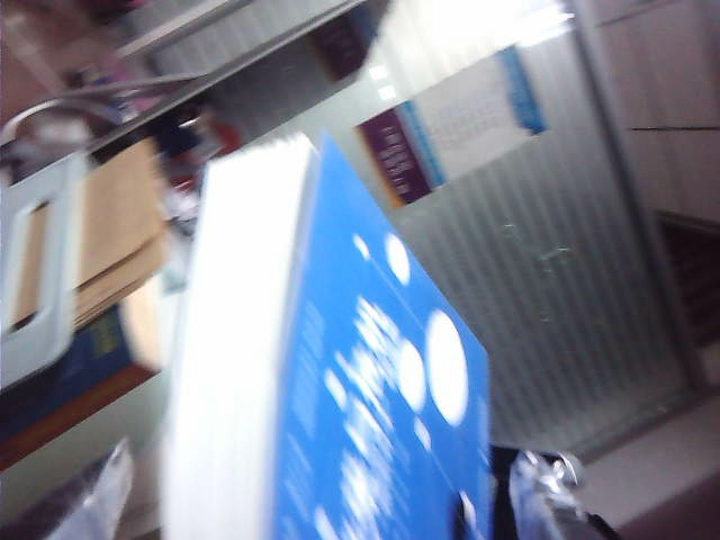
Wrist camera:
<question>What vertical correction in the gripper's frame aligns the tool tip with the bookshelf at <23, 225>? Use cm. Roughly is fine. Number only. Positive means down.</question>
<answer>8</answer>
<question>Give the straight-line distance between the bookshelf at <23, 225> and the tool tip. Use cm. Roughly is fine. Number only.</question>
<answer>40</answer>
